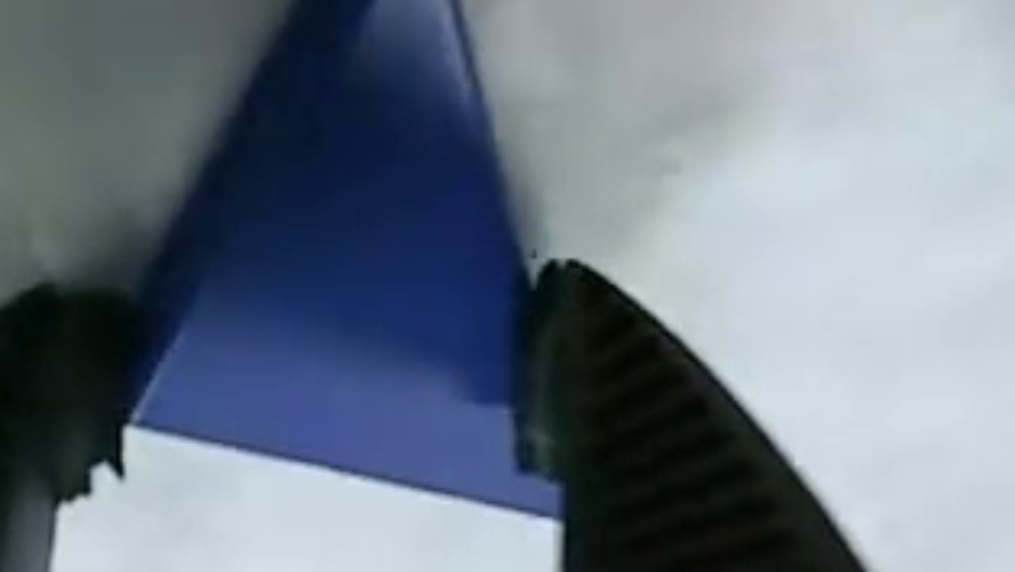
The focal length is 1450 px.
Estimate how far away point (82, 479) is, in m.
0.117
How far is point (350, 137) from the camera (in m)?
0.114
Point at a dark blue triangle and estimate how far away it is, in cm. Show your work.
Location: (344, 227)
Edge pixels: (170, 226), (503, 176)
Apparent size = √((503 − 170)² + (226 − 176)²) = 337 px
True size ≈ 2.8 cm
Depth = focal length × true size ÷ apparent size = 1450 × 2.8 ÷ 337 = 12.0 cm
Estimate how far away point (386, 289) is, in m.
0.121
